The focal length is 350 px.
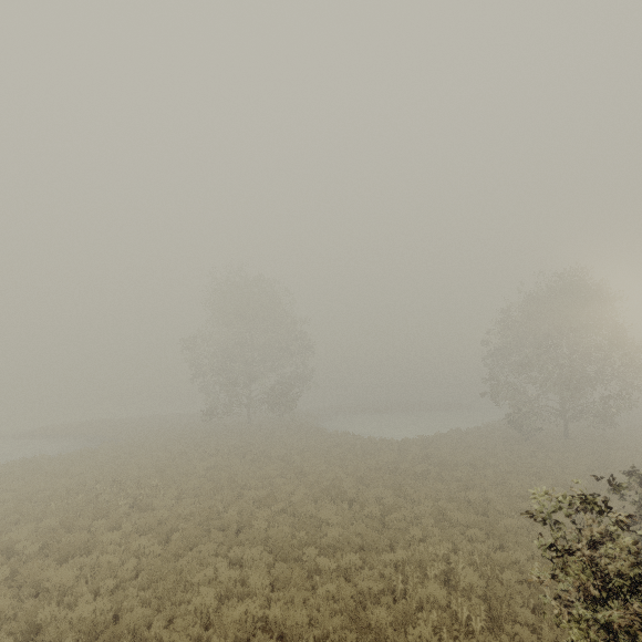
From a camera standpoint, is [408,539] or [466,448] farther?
[466,448]

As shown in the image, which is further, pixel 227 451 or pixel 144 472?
pixel 227 451

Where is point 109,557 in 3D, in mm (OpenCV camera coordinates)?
(-6394, 7132, 10754)

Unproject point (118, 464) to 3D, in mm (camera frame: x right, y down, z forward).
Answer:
(-13036, 9271, 22842)

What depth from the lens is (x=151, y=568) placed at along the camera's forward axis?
1095cm

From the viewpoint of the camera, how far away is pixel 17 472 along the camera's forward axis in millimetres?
20111

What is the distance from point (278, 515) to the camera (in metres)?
14.1

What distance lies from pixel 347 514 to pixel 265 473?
7.29 meters

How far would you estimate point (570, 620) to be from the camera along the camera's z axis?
467 centimetres

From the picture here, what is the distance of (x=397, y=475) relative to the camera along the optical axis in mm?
20738

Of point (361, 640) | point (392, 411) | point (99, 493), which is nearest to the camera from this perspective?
point (361, 640)

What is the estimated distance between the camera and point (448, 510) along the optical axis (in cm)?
1533

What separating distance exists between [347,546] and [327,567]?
1.52 meters

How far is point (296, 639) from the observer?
809 cm

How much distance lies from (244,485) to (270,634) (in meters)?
11.7

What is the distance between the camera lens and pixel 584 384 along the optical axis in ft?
103

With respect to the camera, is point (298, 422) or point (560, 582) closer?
point (560, 582)

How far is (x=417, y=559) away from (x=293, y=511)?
20.2 ft

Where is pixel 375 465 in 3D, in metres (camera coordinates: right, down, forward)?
(3.36, 8.97, 22.27)

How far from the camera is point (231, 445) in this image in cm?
2960

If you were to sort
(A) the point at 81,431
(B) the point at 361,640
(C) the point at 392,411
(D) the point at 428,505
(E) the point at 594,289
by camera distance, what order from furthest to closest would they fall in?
1. (C) the point at 392,411
2. (A) the point at 81,431
3. (E) the point at 594,289
4. (D) the point at 428,505
5. (B) the point at 361,640

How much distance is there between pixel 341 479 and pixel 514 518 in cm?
901

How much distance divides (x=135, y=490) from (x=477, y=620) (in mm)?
15879
